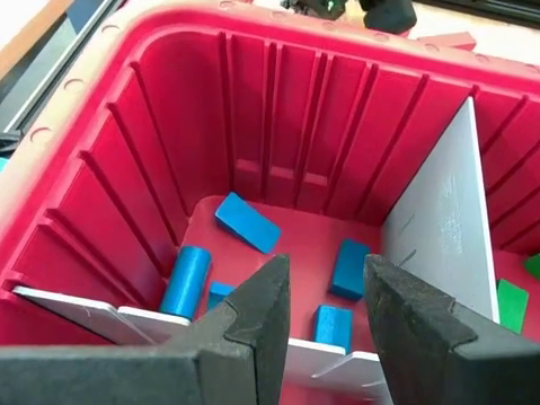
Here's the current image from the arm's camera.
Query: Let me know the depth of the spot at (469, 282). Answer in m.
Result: 0.175 m
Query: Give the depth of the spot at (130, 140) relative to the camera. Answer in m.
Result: 0.219 m
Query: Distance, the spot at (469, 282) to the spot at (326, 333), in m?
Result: 0.147 m
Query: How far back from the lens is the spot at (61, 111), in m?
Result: 0.181 m
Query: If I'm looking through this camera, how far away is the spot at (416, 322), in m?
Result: 0.067 m
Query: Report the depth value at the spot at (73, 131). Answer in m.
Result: 0.180 m
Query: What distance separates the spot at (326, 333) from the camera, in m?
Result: 0.295 m
